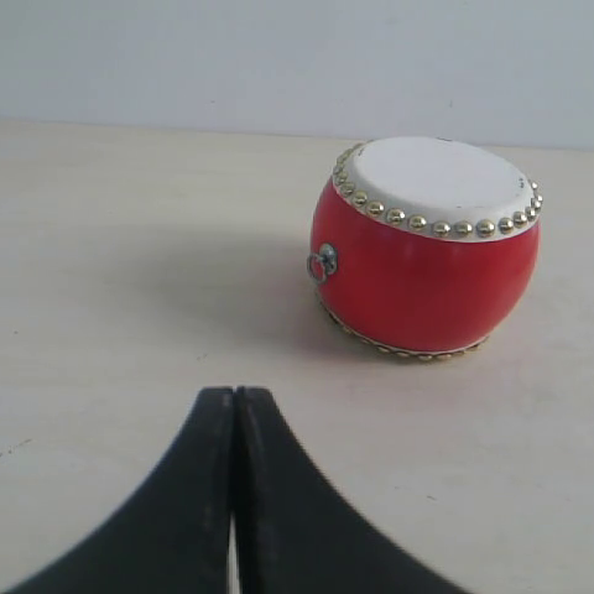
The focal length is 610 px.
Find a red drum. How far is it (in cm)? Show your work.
Location: (425, 234)
Edge pixels: (312, 229), (533, 266)
Apparent size = sqrt((533 - 312)^2 + (266 - 229)^2) = 224 px
True size ≈ 13.1 cm
Distance = focal length * true size / apparent size = 610 * 13.1 / 224 = 35.7 cm
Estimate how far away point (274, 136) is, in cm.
68.7
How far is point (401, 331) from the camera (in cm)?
36.7
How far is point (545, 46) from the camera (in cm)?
63.0
